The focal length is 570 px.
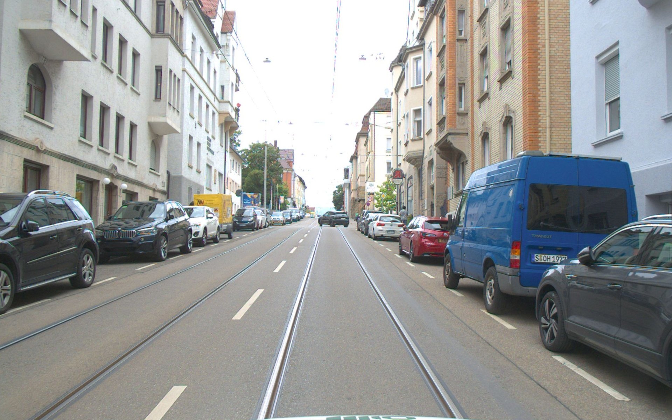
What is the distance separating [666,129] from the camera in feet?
34.1

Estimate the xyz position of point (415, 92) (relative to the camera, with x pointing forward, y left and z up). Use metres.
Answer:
(36.66, -4.79, 7.08)

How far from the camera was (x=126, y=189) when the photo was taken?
24.3 m

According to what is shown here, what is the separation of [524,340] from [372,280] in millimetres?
5879

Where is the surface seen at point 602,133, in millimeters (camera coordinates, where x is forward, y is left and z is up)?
(13010, -6016, 1607)

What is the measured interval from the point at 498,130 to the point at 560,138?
11.2 feet

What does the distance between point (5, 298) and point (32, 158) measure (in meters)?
10.2

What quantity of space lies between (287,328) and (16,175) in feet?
40.7

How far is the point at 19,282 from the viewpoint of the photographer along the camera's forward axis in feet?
28.0

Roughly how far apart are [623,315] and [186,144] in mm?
33019

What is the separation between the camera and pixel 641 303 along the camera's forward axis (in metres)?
4.85

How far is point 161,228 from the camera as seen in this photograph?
16202 mm

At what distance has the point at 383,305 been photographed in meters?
9.26

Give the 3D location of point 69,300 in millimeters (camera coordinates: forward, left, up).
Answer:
(9513, 4583, -1500)

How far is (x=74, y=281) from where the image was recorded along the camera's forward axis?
1073cm

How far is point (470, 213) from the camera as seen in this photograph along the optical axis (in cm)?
1061

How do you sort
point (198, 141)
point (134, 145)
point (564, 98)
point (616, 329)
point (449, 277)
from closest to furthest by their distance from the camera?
point (616, 329), point (449, 277), point (564, 98), point (134, 145), point (198, 141)

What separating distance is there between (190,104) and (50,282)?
2814cm

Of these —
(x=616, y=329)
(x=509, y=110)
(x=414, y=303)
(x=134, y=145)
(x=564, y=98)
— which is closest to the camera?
(x=616, y=329)

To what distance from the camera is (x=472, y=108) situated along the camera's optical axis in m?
24.1

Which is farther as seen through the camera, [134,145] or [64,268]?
[134,145]

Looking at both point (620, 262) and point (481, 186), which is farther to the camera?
point (481, 186)

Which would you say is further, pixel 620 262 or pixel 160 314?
pixel 160 314
